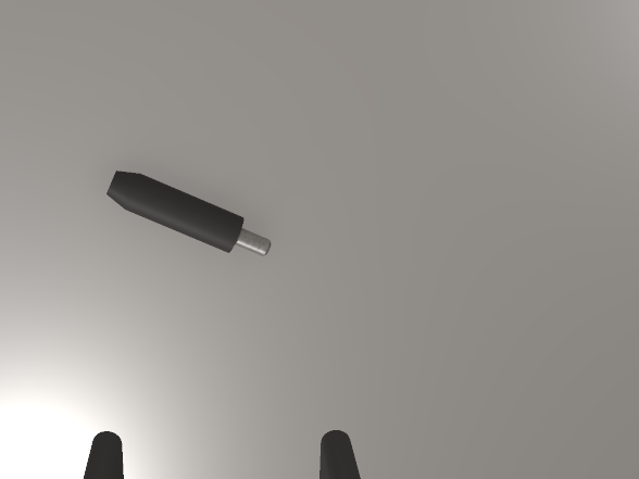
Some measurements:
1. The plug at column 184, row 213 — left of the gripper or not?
Yes
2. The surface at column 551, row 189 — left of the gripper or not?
No
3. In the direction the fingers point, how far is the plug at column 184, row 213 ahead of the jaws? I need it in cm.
The plug at column 184, row 213 is 11.9 centimetres ahead.
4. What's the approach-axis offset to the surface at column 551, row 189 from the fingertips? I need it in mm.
It's 129 millimetres.
